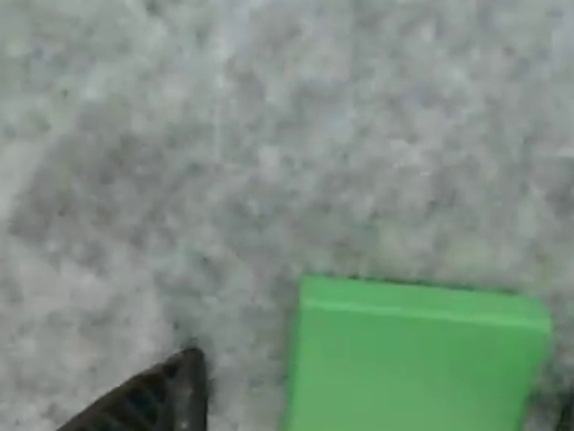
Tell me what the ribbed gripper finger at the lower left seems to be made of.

It seems to be made of dark plastic or rubber.

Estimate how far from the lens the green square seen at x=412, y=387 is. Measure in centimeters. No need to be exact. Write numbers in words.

Eleven centimetres

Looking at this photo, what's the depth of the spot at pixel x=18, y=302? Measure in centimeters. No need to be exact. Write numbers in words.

Eleven centimetres

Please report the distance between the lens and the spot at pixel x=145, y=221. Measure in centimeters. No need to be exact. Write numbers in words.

Ten centimetres

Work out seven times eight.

Fifty-six

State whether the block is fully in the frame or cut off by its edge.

Cut off by the edge

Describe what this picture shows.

A green block sits on a mottled grey surface, with a dark, ribbed gripper finger reaching in from the lower left.

